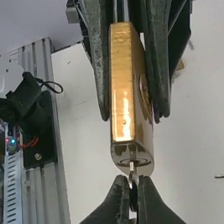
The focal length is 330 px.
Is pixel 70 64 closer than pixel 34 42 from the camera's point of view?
Yes

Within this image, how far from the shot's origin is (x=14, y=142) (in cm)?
71.4

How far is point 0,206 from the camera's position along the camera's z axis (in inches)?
25.39

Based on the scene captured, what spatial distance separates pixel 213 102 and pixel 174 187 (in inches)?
7.51

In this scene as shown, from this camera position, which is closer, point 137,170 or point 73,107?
point 137,170

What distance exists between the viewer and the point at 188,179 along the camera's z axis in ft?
1.741

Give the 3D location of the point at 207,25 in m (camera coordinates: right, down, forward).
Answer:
(0.221, -0.198, 0.756)

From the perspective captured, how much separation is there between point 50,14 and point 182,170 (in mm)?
558

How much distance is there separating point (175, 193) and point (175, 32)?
0.383 meters

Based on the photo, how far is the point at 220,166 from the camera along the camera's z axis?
0.527 meters

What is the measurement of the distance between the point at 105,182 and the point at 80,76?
0.977 feet

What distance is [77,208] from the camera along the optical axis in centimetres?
56.3

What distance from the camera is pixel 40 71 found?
0.841 metres

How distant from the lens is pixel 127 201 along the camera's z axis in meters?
0.107

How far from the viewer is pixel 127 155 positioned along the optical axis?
12.5 cm

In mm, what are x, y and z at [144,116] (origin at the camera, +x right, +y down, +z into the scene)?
(13, 2, 130)

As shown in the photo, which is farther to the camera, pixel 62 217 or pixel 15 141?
pixel 15 141
